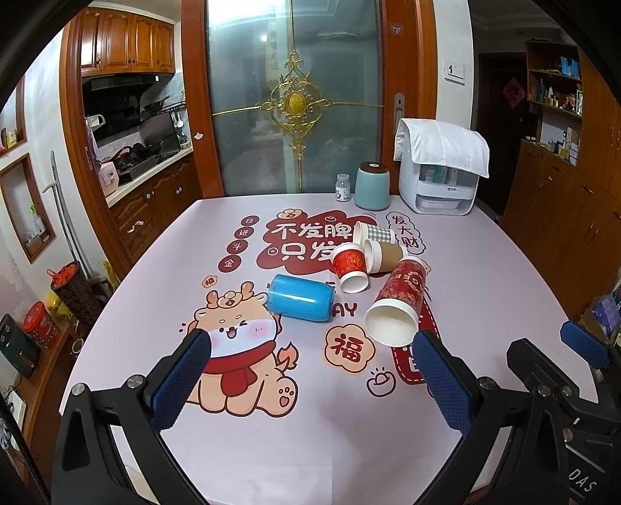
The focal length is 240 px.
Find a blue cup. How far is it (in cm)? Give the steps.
Pixel: (302, 297)
Opposite edges: (267, 292), (333, 305)
Span in pixels = sqrt((333 - 267)^2 + (305 - 292)^2) = 67 px
Actual span ≈ 11.0 cm
Depth = focal length * actual span / span in pixels = 240 * 11.0 / 67 = 39.4 cm
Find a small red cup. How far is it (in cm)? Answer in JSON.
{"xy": [350, 267], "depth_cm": 43.8}
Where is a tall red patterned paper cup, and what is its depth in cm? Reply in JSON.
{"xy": [398, 303], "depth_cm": 32.2}
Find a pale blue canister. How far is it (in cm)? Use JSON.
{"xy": [372, 187], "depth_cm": 68.7}
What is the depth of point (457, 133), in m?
0.56
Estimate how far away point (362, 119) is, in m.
0.72
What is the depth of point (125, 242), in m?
1.20
